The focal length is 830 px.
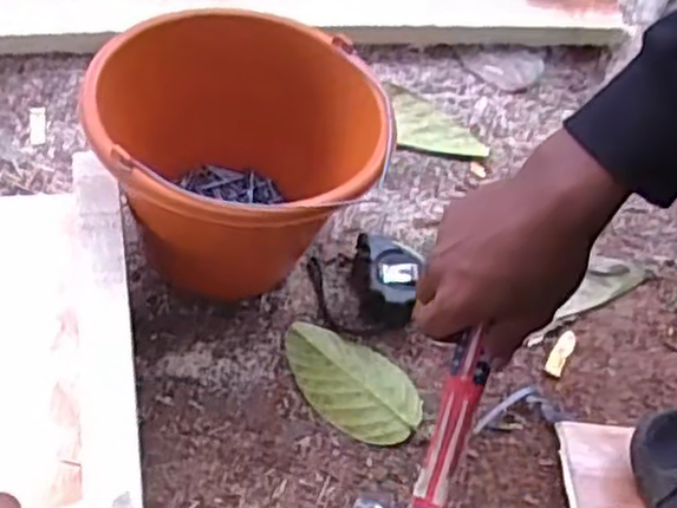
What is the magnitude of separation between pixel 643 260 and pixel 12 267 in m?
0.60

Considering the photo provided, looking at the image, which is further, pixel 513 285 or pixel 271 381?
pixel 271 381

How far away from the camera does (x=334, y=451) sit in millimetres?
675

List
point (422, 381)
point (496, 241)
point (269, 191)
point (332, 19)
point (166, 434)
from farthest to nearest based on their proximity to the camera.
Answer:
1. point (332, 19)
2. point (269, 191)
3. point (422, 381)
4. point (166, 434)
5. point (496, 241)

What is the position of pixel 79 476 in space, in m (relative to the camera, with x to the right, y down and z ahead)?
(-0.185, 0.160, 0.576)

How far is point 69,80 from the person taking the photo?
3.018 feet

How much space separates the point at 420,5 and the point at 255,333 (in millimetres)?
498

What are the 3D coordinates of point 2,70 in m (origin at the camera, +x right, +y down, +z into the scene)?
(-0.384, -0.211, 0.915)

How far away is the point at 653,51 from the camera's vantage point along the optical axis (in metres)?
0.44

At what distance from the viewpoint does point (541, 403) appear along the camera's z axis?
2.378ft

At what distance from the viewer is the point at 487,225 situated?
490 mm

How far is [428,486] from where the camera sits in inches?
22.94

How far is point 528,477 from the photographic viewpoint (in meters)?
0.69

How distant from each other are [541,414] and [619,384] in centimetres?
9.2

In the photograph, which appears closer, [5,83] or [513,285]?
[513,285]

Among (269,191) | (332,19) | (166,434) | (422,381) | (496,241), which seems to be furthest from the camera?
(332,19)

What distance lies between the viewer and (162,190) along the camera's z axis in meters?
0.59

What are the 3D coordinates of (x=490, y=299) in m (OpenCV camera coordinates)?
(0.088, 0.027, 0.497)

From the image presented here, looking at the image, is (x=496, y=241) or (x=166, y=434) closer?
(x=496, y=241)

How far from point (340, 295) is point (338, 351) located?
2.64 inches

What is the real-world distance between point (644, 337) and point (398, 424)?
10.53 inches

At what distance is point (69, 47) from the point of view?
0.94m

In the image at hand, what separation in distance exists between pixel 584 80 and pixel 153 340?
0.64 metres
